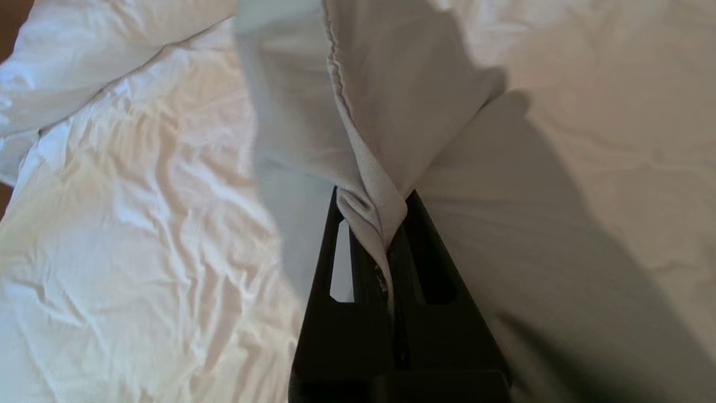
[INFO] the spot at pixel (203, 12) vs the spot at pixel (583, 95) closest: the spot at pixel (583, 95)
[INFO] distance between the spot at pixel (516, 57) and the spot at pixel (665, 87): 18.5 centimetres
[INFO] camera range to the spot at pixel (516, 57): 57.6 centimetres
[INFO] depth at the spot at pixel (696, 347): 36.1 centimetres
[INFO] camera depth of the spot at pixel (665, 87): 47.9 centimetres
